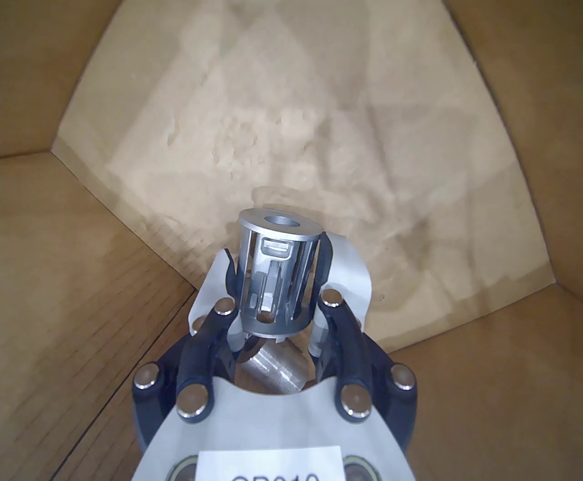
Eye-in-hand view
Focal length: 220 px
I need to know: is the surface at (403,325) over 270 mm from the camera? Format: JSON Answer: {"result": false}
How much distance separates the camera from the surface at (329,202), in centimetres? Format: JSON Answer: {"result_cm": 13.4}
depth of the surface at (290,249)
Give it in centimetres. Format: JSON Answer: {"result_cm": 10.3}
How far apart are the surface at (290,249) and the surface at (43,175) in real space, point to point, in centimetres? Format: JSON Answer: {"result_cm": 16.9}
